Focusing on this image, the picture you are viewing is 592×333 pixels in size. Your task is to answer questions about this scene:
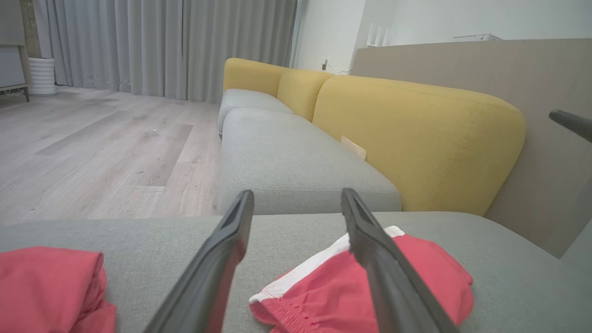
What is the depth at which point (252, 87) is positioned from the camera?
105.42 inches

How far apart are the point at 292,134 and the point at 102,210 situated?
0.830 m

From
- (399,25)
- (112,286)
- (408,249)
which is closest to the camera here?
(112,286)

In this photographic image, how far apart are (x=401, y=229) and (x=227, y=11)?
3.672 m

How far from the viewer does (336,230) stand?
0.404 metres

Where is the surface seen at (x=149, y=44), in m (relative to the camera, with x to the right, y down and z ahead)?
(-1.937, -1.754, 2.892)

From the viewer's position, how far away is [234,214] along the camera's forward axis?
0.090 meters

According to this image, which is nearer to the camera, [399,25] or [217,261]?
[217,261]

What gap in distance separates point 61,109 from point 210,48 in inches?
76.51

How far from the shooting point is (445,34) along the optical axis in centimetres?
130.5

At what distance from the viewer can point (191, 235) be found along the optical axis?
1.087 feet

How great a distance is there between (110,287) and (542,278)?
0.657m

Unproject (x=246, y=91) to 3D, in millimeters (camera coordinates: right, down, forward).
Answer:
(-524, -893, 2362)

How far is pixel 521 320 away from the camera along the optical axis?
27.9 cm

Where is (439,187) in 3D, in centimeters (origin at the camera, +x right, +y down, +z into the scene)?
(44.6, 3.3, 69.6)

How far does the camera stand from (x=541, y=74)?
0.678m

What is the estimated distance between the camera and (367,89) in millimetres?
1077

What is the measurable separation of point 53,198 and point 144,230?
94.8cm

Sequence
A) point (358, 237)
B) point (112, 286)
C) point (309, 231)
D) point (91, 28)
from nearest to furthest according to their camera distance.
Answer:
1. point (358, 237)
2. point (112, 286)
3. point (309, 231)
4. point (91, 28)

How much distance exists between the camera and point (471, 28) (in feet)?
3.785

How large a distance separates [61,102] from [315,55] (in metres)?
2.637

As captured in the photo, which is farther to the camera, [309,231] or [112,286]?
[309,231]

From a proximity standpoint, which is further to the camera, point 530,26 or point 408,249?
point 530,26
